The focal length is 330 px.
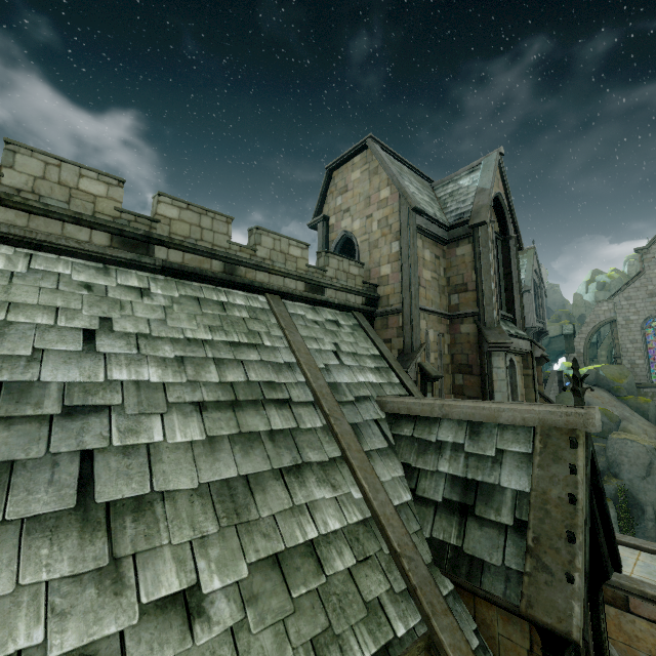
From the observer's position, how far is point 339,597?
519 cm

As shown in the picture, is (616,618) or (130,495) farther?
(616,618)

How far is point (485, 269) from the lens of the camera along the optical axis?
13867mm

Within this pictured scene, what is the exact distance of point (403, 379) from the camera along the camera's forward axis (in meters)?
11.4

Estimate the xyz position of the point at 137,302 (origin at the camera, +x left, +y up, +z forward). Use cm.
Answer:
(447, 59, 771)

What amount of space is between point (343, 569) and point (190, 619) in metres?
2.51

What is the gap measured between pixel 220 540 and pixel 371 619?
2716 mm

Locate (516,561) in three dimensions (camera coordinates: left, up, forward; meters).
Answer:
(-3.28, -4.07, 5.73)

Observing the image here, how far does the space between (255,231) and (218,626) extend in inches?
385

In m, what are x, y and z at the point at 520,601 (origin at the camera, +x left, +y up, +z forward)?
(-3.10, -4.40, 5.29)

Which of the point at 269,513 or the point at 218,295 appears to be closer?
the point at 269,513

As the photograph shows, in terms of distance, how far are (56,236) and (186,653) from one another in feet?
26.9

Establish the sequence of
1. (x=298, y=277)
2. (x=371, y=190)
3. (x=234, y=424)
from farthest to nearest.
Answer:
1. (x=371, y=190)
2. (x=298, y=277)
3. (x=234, y=424)

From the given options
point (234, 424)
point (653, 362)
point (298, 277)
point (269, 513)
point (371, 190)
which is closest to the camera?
point (269, 513)

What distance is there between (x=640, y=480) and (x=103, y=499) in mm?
31404

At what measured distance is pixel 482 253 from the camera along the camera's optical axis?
1398 cm

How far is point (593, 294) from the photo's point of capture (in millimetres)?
53812

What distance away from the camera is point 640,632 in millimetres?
9406

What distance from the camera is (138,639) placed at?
12.3 feet

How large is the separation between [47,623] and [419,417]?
7.51 m

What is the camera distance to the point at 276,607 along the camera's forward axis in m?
4.65

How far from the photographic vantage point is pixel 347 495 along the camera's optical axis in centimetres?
673
